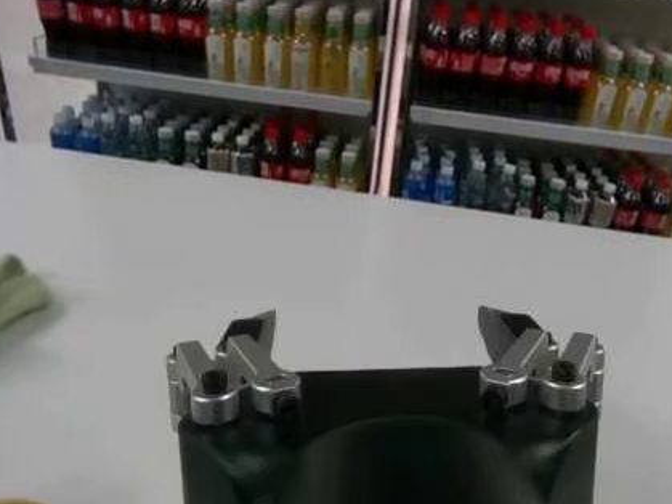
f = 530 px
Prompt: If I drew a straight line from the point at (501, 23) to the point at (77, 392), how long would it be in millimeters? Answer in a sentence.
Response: I'd say 1244 mm.

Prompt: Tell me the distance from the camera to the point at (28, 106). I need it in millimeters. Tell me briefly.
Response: Roughly 2268 mm from the viewpoint.

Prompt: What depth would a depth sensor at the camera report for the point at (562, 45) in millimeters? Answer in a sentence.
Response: The point at (562, 45) sits about 1220 mm away.

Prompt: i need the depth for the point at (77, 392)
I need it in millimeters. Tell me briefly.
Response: Depth: 307 mm.

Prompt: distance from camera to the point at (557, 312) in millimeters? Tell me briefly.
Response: Approximately 404 mm.

